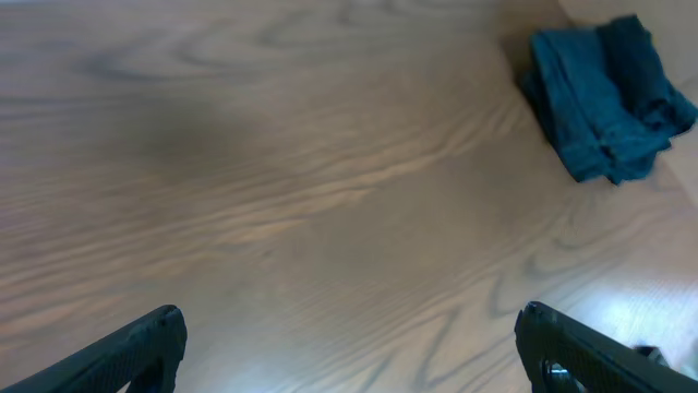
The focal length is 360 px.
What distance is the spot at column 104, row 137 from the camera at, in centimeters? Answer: 37.2 cm
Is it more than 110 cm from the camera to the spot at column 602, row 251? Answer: No
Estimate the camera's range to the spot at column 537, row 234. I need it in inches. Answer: 21.2 in
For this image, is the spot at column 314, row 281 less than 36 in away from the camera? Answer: Yes
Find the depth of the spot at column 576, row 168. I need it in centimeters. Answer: 59.8 cm
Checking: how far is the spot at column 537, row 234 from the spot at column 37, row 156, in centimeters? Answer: 63.0 cm
